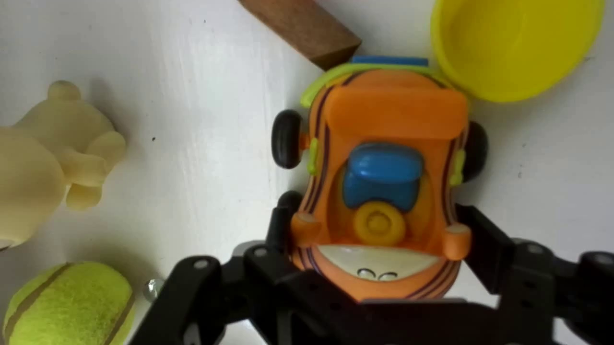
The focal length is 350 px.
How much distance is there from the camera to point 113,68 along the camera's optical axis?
0.616ft

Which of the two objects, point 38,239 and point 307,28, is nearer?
point 307,28

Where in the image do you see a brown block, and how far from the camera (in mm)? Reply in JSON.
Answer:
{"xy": [304, 28], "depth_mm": 146}

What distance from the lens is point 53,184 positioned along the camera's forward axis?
14.4 cm

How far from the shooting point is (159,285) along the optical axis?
23.0cm

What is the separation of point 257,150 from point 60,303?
130 millimetres

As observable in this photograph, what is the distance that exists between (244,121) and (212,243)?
80 mm

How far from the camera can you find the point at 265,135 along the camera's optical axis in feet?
0.622

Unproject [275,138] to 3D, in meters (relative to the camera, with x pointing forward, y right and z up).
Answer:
(0.157, -0.015, 0.017)

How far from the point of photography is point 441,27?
5.60 inches

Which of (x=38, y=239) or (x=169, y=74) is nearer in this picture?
(x=169, y=74)

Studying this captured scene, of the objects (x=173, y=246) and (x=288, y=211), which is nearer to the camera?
(x=288, y=211)

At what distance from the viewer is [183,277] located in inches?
4.13

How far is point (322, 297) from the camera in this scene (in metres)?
0.089

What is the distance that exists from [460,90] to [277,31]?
81mm

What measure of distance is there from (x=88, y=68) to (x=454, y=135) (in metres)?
0.187

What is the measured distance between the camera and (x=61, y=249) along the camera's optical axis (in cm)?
23.3

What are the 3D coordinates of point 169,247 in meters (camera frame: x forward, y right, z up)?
(0.222, -0.088, -0.045)
